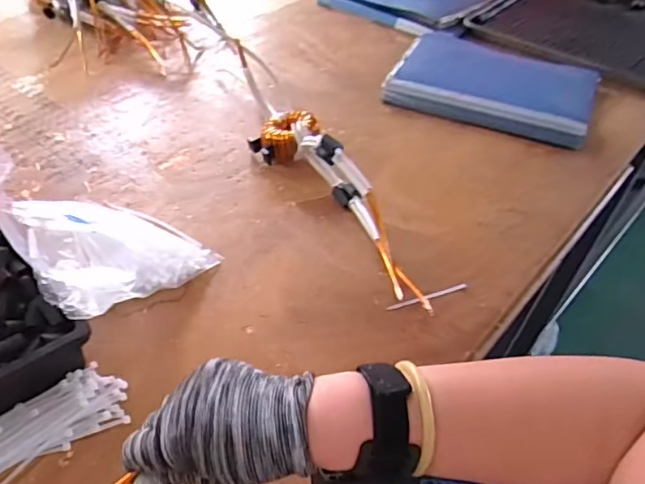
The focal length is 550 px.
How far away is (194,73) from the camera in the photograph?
0.978m

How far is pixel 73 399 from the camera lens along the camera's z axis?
1.547 ft

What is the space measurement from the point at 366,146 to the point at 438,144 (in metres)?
0.107

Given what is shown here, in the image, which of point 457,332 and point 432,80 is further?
point 432,80

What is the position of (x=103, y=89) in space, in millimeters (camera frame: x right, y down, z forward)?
(-360, -243, 916)

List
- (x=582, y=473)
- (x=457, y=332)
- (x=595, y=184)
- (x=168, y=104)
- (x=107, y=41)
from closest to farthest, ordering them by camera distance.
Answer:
(x=582, y=473) < (x=457, y=332) < (x=595, y=184) < (x=168, y=104) < (x=107, y=41)

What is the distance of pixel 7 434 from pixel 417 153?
63.7 centimetres

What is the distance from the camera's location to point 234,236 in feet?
2.206

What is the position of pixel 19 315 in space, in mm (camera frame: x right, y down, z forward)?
(-285, 69, 486)

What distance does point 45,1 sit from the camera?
1.055 m

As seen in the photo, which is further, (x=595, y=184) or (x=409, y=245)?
(x=595, y=184)

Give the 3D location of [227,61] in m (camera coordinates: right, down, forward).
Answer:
(-0.170, -0.307, 1.007)

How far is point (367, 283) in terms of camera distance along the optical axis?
63.4cm

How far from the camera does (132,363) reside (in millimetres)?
516

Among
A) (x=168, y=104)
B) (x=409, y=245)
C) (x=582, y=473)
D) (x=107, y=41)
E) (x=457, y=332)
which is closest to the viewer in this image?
(x=582, y=473)

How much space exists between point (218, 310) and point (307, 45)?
2.173 ft

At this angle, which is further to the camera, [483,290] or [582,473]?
[483,290]

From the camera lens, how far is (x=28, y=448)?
435 millimetres

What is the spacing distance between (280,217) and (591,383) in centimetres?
46.1

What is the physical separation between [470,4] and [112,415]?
1050mm

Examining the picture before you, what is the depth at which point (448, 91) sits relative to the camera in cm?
94.6

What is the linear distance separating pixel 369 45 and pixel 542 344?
35.13 inches

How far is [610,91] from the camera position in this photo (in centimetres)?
100.0
